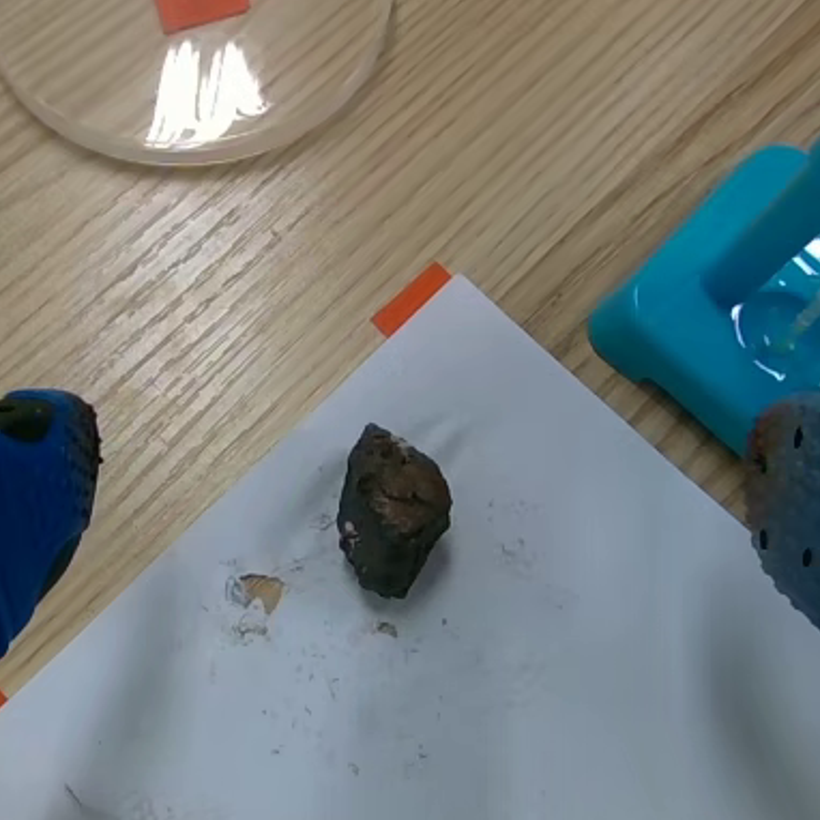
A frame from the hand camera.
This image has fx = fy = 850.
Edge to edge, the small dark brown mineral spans 0.018 meters.
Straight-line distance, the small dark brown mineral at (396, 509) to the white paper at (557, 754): 0.052 meters.
